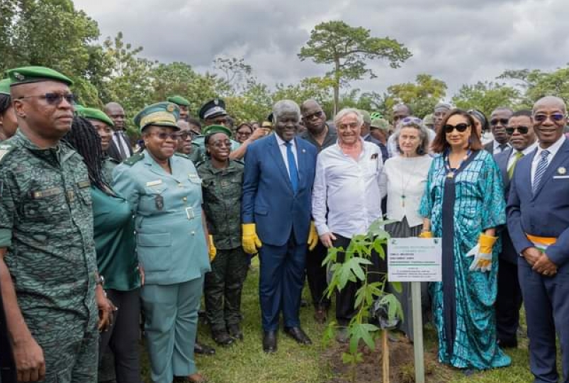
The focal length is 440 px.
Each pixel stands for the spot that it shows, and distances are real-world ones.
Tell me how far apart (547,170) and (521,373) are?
5.94 ft

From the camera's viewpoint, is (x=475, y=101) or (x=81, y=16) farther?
(x=475, y=101)

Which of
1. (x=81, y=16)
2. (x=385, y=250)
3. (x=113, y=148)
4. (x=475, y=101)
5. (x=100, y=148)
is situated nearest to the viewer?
(x=100, y=148)

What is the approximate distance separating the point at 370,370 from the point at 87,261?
2623mm

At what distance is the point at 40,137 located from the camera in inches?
83.8

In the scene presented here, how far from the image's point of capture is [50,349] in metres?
2.08

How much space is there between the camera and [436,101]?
33.6m

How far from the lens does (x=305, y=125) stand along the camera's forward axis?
5.50 meters

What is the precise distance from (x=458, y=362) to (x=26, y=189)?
3546 mm

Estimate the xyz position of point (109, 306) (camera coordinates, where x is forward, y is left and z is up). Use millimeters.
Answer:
(2591, 1007, -658)

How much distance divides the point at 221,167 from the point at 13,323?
108 inches

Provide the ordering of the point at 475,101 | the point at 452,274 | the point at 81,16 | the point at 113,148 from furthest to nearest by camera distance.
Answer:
the point at 475,101, the point at 81,16, the point at 113,148, the point at 452,274

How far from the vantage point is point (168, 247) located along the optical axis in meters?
3.28

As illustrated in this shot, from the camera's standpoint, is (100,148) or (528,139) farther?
(528,139)

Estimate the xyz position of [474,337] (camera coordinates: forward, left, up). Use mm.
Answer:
(3828, -1641, -1263)

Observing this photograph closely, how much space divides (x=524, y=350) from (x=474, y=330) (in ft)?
2.91

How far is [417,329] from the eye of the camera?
10.9 feet

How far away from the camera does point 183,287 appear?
139 inches

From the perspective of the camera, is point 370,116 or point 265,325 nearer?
point 265,325

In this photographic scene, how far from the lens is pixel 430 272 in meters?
3.26

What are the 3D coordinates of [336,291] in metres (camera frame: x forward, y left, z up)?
(5.06, -0.59, -1.13)

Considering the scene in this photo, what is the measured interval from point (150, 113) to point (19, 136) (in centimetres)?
130

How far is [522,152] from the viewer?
416 centimetres
